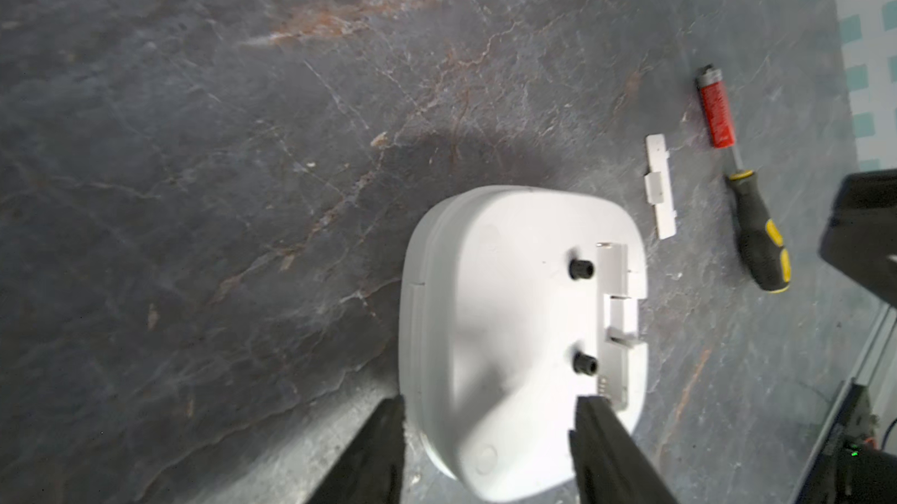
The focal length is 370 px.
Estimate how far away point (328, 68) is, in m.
0.123
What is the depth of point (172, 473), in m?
0.098
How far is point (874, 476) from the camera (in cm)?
31.8
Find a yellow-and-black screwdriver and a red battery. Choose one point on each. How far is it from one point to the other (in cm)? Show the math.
Yellow-and-black screwdriver: pixel (761, 245), depth ≈ 25.8 cm
Red battery: pixel (709, 82), depth ≈ 24.4 cm
Difference in the image plane ≈ 11.1 cm
Depth difference = 25.8 − 24.4 = 1.4 cm
Straight-line distance = √(difference in the image plane² + depth difference²) = √(11.1² + 1.4²) = 11.2 cm
